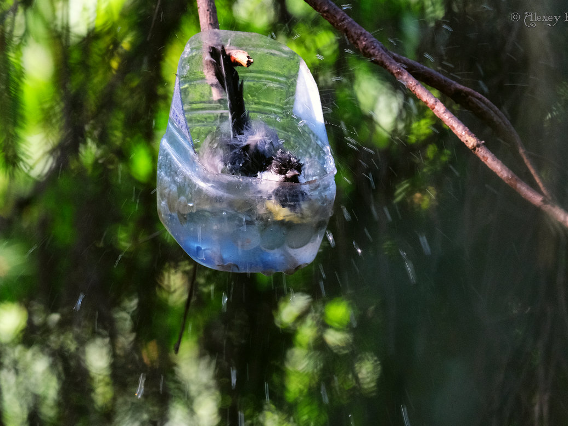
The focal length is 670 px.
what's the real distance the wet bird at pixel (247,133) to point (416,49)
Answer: 30.3 cm
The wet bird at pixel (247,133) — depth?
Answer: 50.9 cm
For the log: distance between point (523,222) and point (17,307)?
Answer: 55.8 cm
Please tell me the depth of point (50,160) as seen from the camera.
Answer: 69.1 cm
